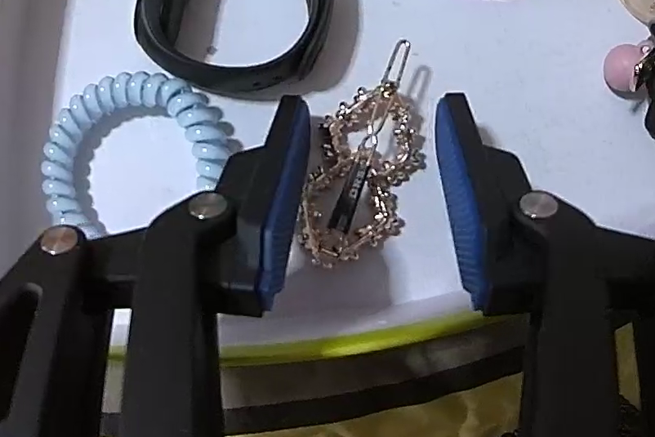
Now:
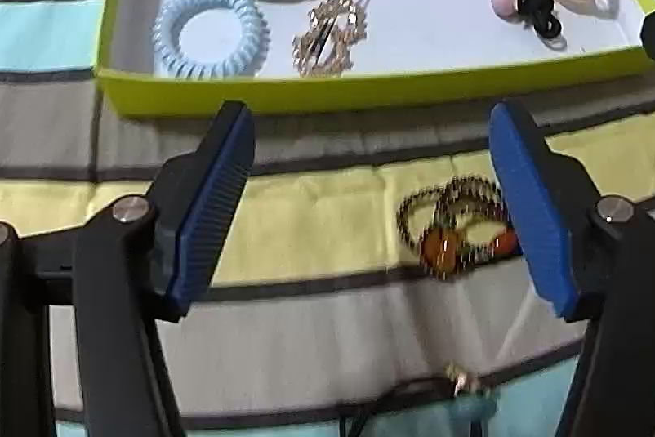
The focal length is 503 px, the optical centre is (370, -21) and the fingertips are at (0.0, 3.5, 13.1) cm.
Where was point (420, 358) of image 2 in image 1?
out of view
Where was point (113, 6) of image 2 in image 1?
out of view
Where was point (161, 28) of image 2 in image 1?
[56, 153]
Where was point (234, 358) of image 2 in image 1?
out of view
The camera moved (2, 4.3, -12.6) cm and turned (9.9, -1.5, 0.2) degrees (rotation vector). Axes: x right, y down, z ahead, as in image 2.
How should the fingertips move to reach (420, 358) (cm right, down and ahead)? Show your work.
In image 1: out of view, so can't triangulate
Depth by eye ≈ 14.6 cm
Right of the camera ≈ 1.9 cm
Down from the camera ≈ 13.9 cm
From the fingertips = (right, down, depth) - fingertips = (1.9, 13.9, 14.6) - (0.0, 3.5, 13.1) = (1.9, 10.4, 1.5) cm
Would closing now pinch that exact spot? no
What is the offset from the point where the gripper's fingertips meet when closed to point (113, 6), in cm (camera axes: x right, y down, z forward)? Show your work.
In image 1: out of view, so can't triangulate
Depth by eye ≈ 20.6 cm
Right of the camera ≈ -11.6 cm
Down from the camera ≈ 1.2 cm
From the fingertips = (right, down, depth) - fingertips = (-11.6, 1.2, 20.6) - (0.0, 3.5, 13.1) = (-11.6, -2.3, 7.5) cm
Would closing now pinch that exact spot? no
